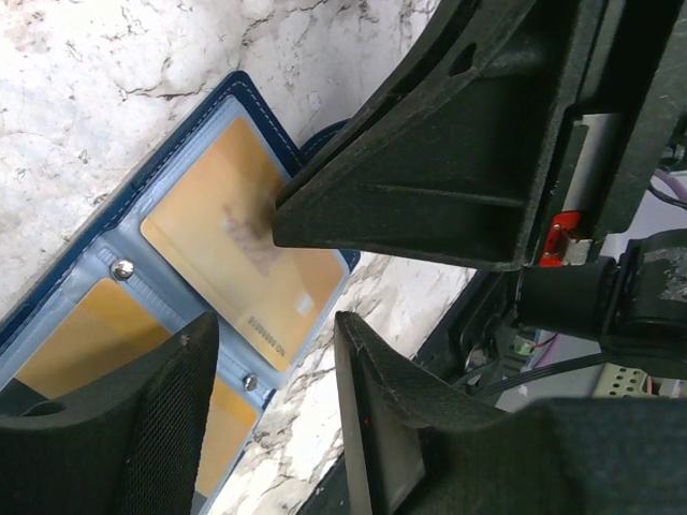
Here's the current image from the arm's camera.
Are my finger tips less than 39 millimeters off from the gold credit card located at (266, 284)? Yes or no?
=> yes
